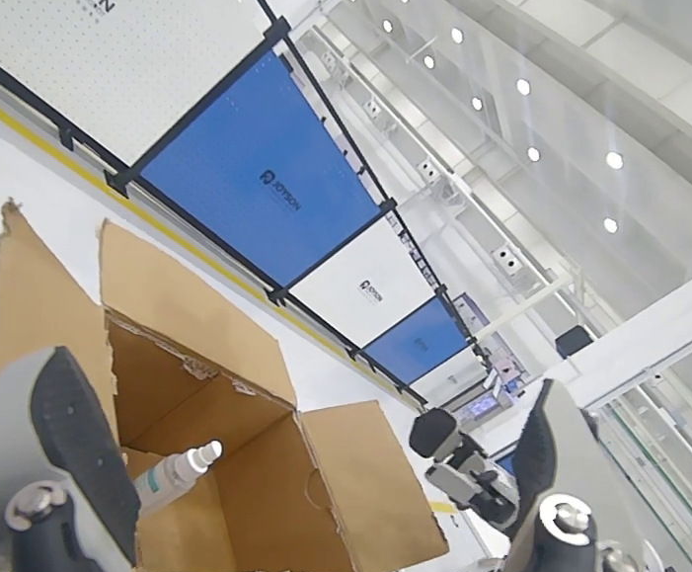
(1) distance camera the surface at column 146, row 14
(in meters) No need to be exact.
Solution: 2.1 m
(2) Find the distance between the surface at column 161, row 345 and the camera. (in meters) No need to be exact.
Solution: 0.4 m
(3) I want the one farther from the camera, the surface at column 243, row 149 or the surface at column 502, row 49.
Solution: the surface at column 502, row 49
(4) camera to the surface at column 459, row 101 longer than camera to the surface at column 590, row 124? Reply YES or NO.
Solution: YES
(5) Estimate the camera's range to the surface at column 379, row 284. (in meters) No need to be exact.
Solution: 4.1 m
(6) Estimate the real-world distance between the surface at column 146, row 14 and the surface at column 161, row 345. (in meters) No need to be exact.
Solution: 2.1 m
